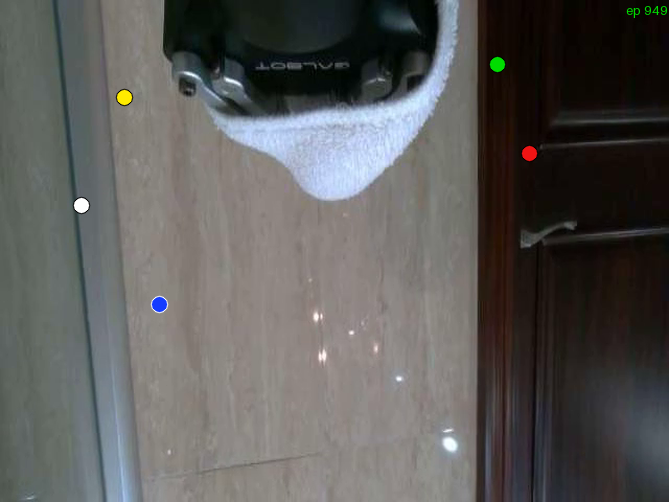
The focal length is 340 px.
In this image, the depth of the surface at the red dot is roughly 0.631 meters.
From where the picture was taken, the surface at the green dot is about 0.489 meters away.
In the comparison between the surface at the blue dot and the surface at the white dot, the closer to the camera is the surface at the white dot.
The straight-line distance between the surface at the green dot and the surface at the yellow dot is 0.505 meters.
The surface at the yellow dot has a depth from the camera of 0.422 meters.
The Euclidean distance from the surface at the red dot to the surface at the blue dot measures 0.651 meters.
